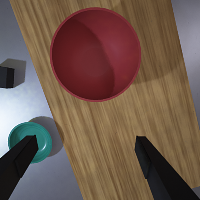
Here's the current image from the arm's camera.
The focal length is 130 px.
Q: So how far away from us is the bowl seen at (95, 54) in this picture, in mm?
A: 219 mm.
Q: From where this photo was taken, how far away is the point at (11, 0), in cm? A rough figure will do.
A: 21 cm.
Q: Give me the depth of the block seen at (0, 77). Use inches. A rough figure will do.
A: 8 in.
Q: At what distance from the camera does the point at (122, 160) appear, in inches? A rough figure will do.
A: 10 in.
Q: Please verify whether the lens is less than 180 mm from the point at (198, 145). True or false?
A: False.
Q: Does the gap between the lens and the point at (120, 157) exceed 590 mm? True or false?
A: False.
